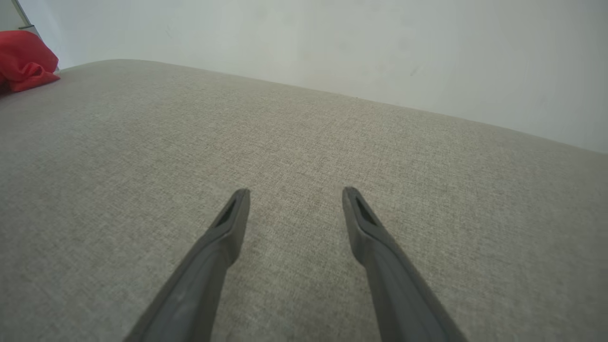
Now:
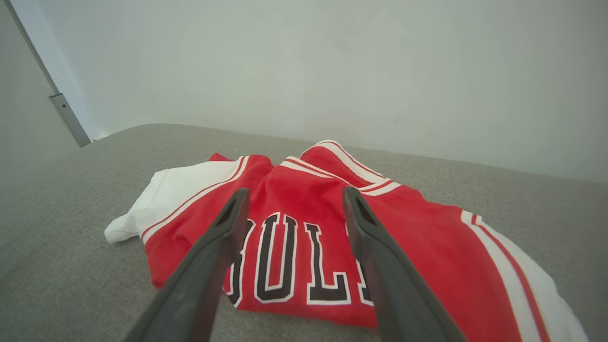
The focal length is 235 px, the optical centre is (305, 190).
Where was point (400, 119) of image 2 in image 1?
[421, 73]
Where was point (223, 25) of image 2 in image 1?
out of view
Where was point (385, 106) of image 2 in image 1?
[404, 54]
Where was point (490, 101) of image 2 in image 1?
[539, 57]
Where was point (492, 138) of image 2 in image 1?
[533, 106]
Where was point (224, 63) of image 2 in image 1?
out of view
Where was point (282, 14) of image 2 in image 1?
out of view
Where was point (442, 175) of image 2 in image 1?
[472, 136]
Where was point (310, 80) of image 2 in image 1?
[315, 14]
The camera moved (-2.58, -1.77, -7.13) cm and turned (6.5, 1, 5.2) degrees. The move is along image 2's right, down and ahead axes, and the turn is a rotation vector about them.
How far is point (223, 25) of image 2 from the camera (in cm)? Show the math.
Match in image 1: out of view, so can't triangulate
Depth ≈ 50.0 cm
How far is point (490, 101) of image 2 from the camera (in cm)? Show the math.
Match in image 1: (539, 57)
Lens distortion: too large to triangulate
Depth ≈ 38.3 cm
